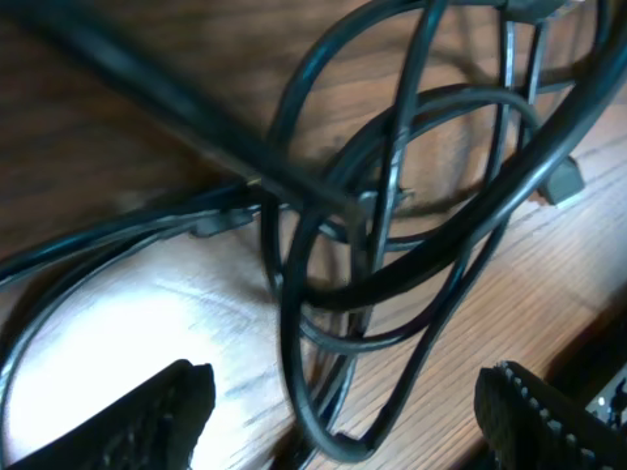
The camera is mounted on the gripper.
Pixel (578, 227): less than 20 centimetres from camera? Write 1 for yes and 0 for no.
0
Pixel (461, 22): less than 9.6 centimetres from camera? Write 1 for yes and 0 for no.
0
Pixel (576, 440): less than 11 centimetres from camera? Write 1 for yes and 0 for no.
1
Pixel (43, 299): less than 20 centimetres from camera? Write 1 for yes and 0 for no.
1
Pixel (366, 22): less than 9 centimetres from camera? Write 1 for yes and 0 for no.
0
